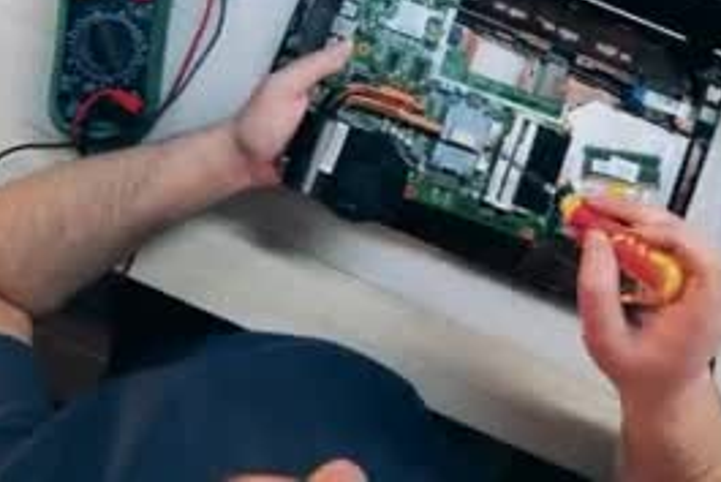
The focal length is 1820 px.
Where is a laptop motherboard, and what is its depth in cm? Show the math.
Pixel: (493, 99)
Endpoints: (330, 34), (684, 164)
Apparent size = √((684 − 330)² + (164 − 34)²) = 377 px
True size ≈ 30.7 cm
Distance from the camera = focal length × true size ÷ apparent size = 1820 × 30.7 ÷ 377 = 148.2 cm
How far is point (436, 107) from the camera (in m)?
1.471
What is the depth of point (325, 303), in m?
1.468
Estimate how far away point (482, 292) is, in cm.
149.4
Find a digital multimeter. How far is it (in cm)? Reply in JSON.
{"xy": [112, 17], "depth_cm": 148.0}
